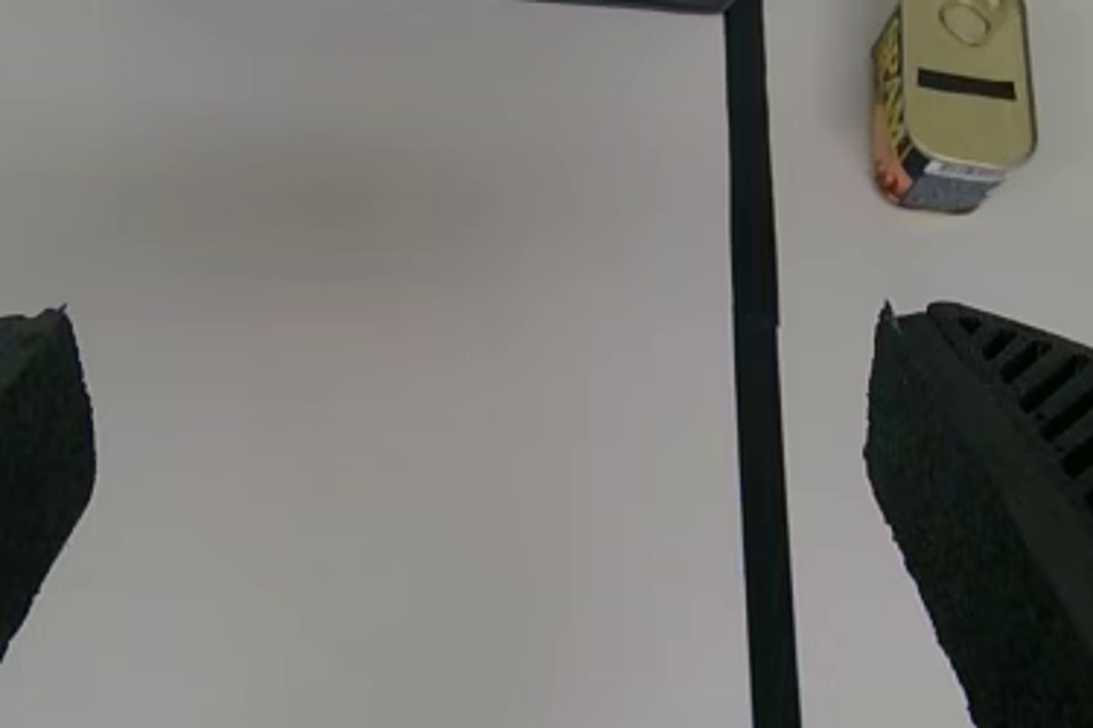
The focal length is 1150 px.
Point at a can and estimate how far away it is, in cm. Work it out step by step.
Position in the image: (951, 71)
Endpoints: (872, 88), (1030, 88)
Span in pixels = 1030 - 872 = 158 px
Actual span ≈ 6.5 cm
Distance = focal length × actual span / span in pixels = 1150 × 6.5 / 158 = 47.3 cm
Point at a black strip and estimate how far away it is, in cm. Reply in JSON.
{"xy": [750, 158], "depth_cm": 50.9}
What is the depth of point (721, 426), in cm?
45.4
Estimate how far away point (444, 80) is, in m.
0.515
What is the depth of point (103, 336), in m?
0.452
